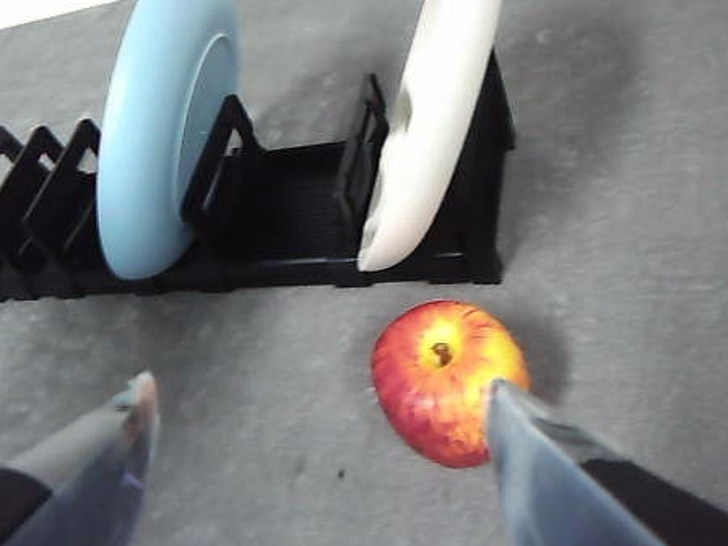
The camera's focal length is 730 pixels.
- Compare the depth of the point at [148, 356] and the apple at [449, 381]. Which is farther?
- the point at [148, 356]
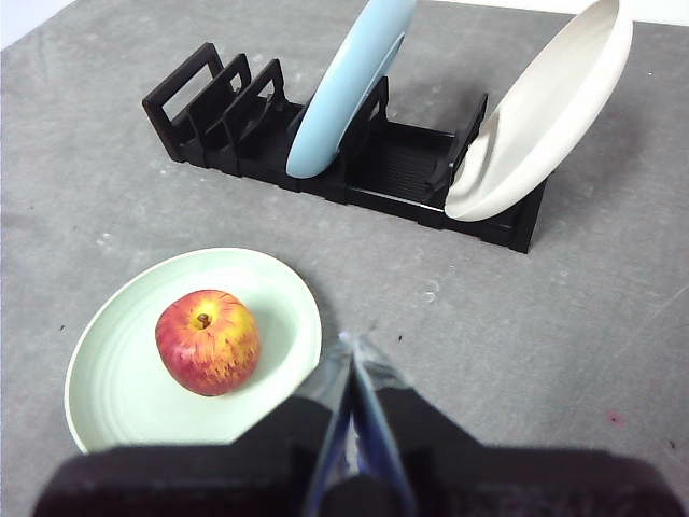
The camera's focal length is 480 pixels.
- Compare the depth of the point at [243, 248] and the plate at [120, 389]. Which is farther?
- the point at [243, 248]
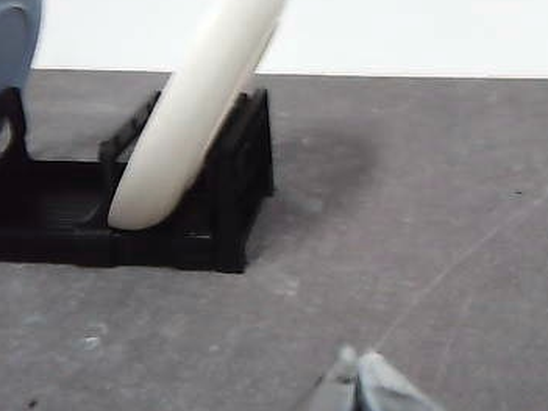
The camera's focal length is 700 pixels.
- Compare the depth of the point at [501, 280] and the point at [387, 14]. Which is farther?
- the point at [387, 14]
